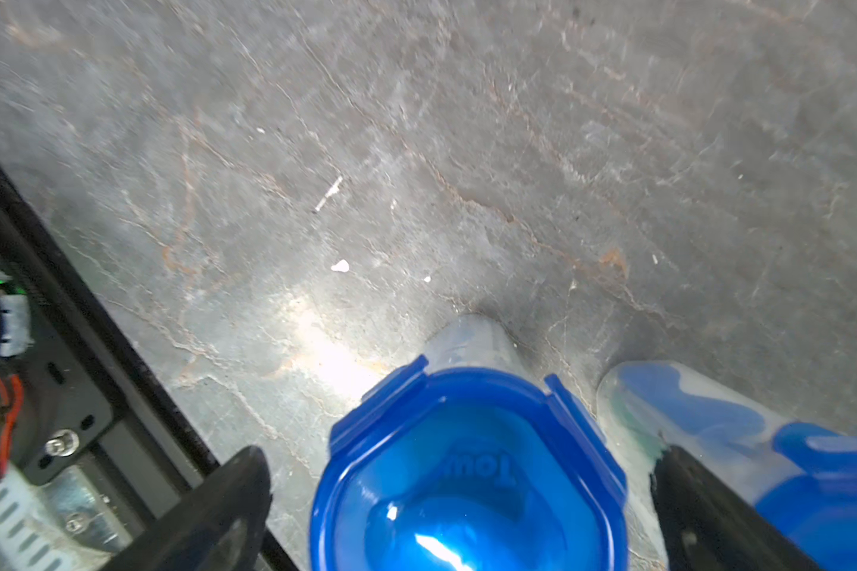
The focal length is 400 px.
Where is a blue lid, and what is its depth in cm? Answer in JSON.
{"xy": [470, 497], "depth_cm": 10.8}
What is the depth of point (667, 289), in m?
0.250
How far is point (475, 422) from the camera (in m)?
0.110
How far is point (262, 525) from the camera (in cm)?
9.0
